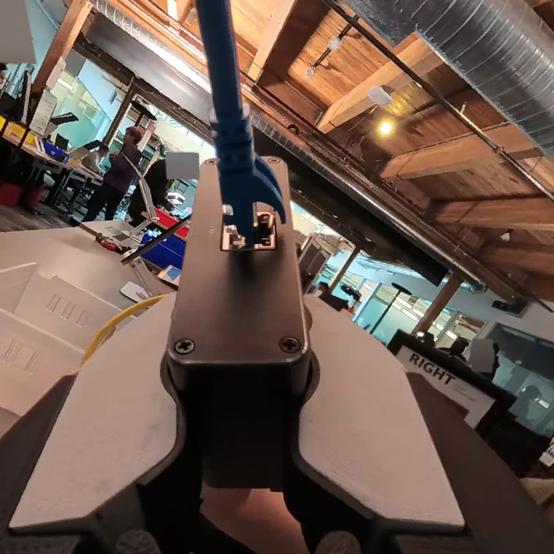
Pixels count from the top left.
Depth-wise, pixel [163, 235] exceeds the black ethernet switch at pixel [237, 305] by 111cm.
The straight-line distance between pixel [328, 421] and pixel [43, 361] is 39cm.
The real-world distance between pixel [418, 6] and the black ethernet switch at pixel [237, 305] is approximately 284cm.
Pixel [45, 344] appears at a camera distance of 37cm.
